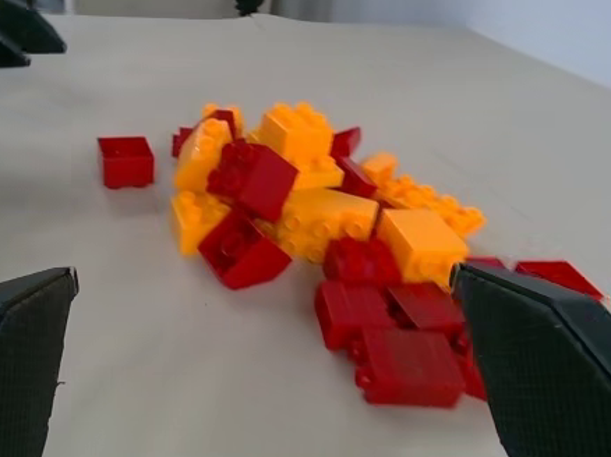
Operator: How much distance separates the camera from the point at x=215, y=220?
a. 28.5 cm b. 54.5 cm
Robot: a
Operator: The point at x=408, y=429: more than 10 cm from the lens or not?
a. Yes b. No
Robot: a
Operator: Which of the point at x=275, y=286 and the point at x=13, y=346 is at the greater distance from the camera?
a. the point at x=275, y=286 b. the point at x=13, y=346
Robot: a
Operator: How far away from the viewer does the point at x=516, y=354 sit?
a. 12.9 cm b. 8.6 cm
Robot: b
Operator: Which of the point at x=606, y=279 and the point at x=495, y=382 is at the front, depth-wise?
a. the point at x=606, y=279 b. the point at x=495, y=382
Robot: b
